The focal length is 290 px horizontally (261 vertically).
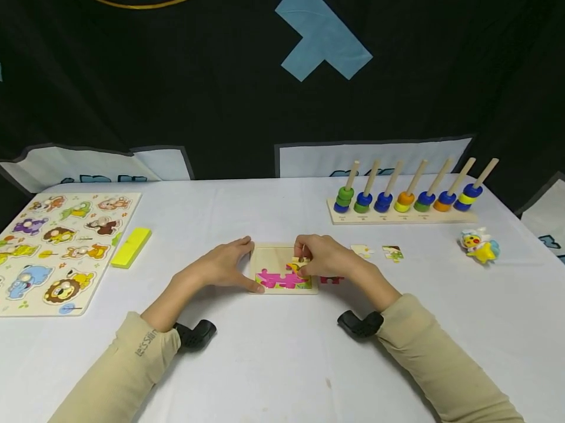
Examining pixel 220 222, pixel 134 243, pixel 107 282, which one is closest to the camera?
pixel 107 282

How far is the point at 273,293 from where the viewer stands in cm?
44.4

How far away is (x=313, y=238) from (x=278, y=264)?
0.095 meters

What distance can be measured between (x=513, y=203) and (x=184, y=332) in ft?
2.249

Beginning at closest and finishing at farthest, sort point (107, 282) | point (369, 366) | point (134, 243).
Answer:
point (369, 366) → point (107, 282) → point (134, 243)

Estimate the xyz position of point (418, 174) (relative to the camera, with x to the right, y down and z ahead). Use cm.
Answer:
(24.4, -7.5, 52.9)

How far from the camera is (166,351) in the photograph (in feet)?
1.052

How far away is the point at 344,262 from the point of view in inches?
15.15

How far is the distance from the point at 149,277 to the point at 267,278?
19.3cm

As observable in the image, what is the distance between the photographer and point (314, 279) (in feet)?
1.526

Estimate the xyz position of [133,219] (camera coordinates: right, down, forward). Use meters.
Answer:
(-0.296, 0.017, 0.552)

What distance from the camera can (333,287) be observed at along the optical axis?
45.7 cm

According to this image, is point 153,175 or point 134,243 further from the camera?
point 153,175

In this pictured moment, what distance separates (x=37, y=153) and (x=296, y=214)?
53.8 cm

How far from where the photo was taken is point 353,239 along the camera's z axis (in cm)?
53.8

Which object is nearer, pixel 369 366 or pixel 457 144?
pixel 369 366

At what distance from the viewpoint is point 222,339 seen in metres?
0.392

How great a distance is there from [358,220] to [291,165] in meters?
0.201

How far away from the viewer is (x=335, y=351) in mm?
386

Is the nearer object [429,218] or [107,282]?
[107,282]

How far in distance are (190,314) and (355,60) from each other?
514 mm

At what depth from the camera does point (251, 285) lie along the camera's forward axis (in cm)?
43.7

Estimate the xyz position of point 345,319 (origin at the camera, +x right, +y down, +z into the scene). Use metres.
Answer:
(0.086, 0.166, 0.400)
